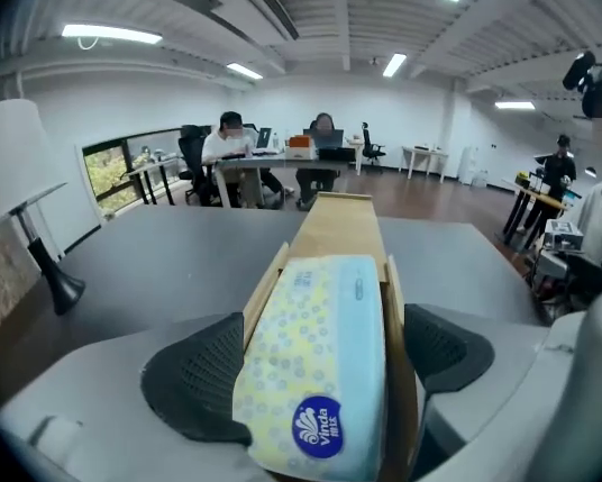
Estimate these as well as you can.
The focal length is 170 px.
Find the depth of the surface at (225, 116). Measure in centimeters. 125.6 cm
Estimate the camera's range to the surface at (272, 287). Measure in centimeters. 12.1 cm
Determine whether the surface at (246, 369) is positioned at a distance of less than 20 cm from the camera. yep
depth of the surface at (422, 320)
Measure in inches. 2.3 in
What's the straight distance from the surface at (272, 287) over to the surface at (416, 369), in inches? 3.9 in
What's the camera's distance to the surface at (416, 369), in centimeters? 6.0 cm
